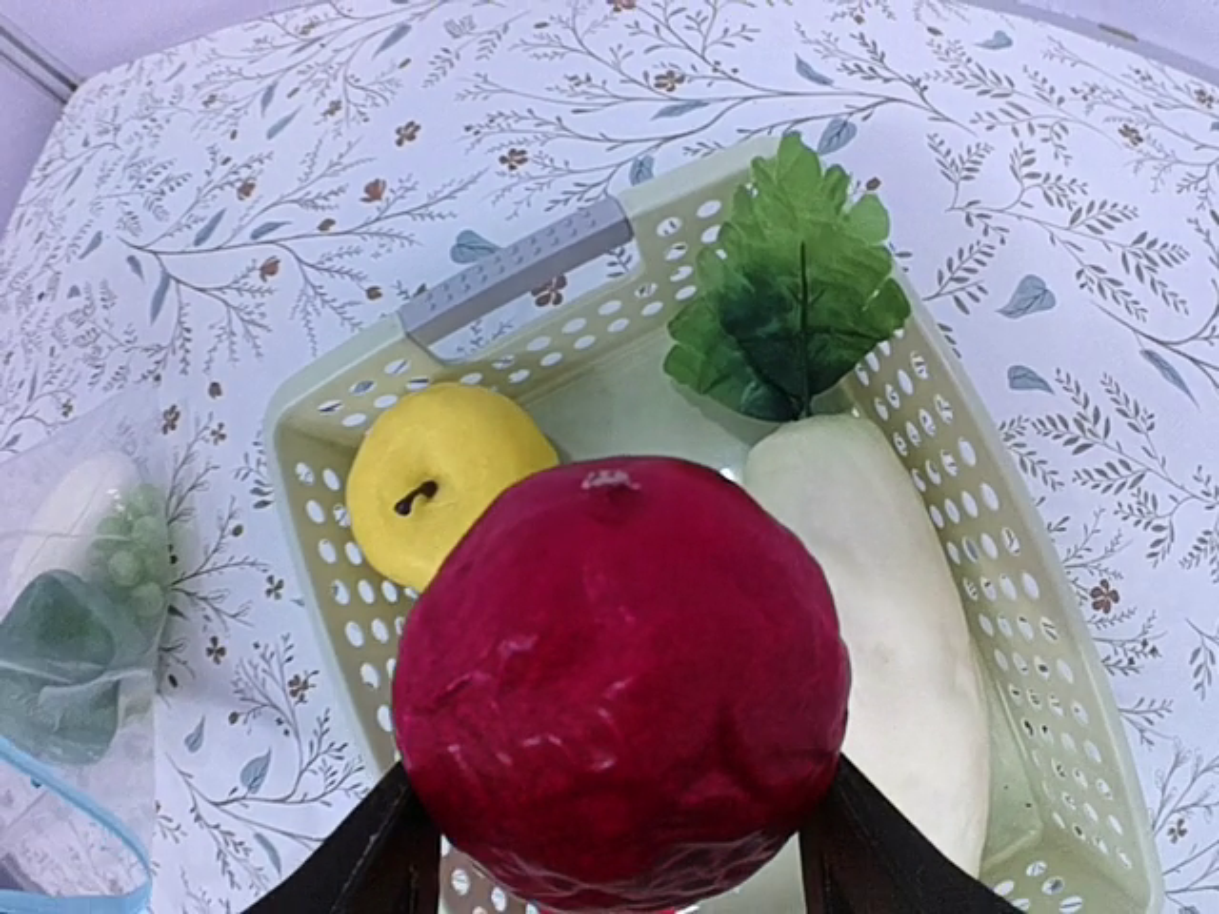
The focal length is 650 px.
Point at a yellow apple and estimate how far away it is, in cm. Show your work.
Pixel: (439, 457)
Opposite edges: (360, 543), (510, 400)
Span in the image = √((510 - 360)² + (543 - 400)²) = 207 px
Real span ≈ 6.9 cm
Distance = focal length × real span / span in the image = 650 × 6.9 / 207 = 21.7 cm
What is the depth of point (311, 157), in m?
0.334
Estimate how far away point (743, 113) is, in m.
0.286
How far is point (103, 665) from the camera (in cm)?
22.0
